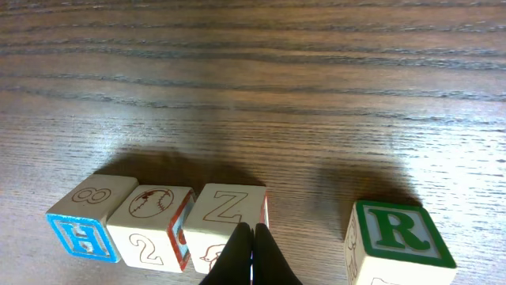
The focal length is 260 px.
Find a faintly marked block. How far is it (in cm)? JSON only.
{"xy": [145, 224], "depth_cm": 10.9}
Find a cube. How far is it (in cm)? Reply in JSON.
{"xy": [77, 214], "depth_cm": 11.4}
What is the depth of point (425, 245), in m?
0.09
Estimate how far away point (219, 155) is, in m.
0.12
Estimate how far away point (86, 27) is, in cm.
10.1
